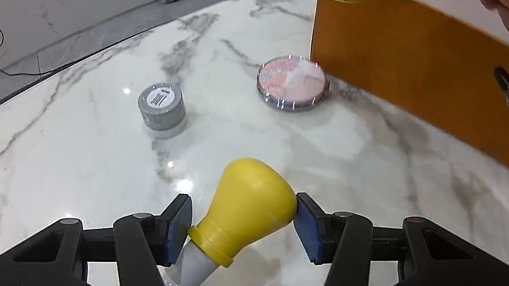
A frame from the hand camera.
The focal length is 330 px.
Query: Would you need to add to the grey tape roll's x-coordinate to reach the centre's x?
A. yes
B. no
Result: A.
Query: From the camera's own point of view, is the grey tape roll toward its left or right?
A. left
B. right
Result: A.
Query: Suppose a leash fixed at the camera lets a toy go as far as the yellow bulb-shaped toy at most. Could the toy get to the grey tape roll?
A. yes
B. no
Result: B.
